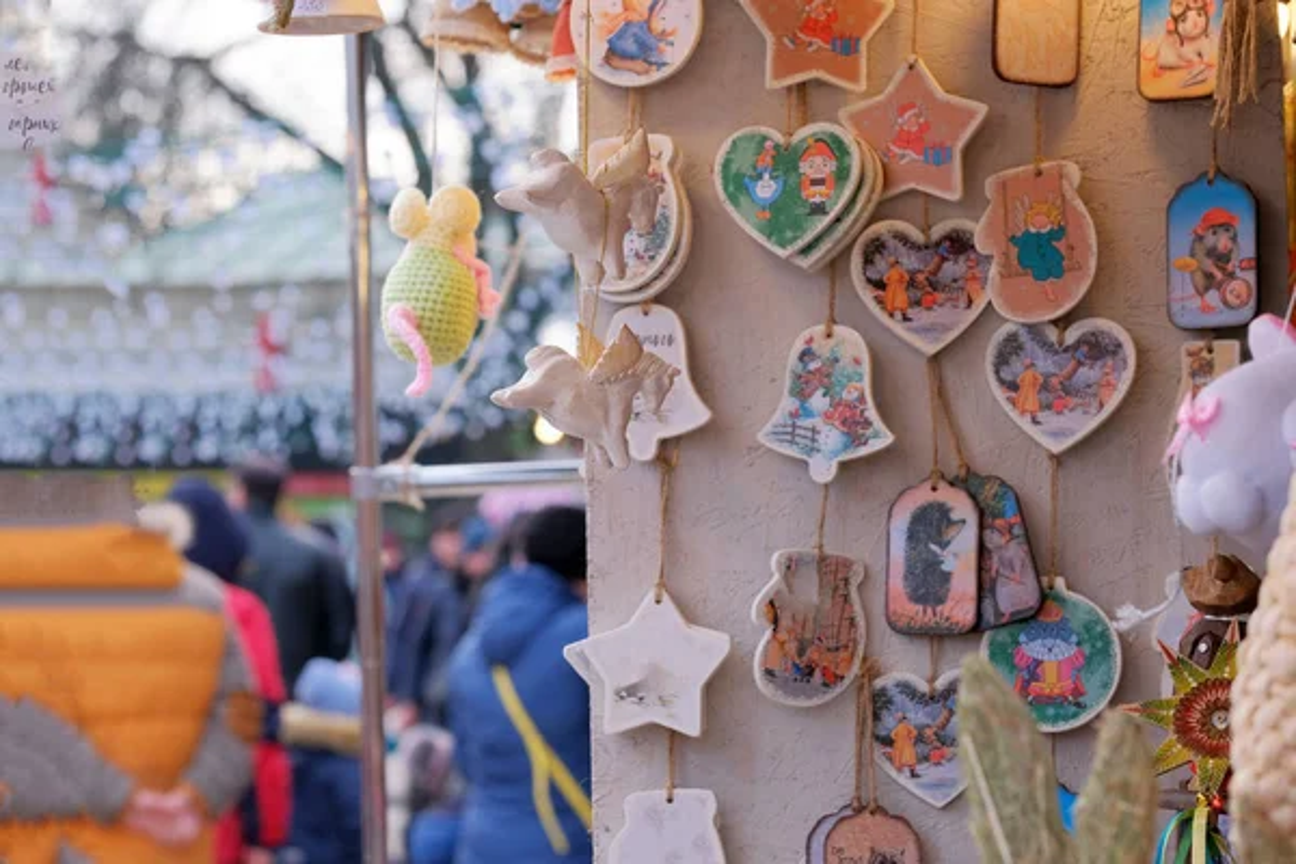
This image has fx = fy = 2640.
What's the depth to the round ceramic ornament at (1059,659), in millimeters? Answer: Around 1257 mm.
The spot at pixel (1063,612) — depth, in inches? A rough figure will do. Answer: It's about 50 in away.
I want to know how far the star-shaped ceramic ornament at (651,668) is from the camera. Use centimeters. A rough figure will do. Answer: 131 cm or so.
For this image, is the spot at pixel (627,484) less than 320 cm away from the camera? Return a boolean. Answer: true
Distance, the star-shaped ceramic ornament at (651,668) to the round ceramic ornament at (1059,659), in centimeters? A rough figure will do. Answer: approx 20 cm
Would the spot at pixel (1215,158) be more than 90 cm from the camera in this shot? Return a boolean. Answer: true
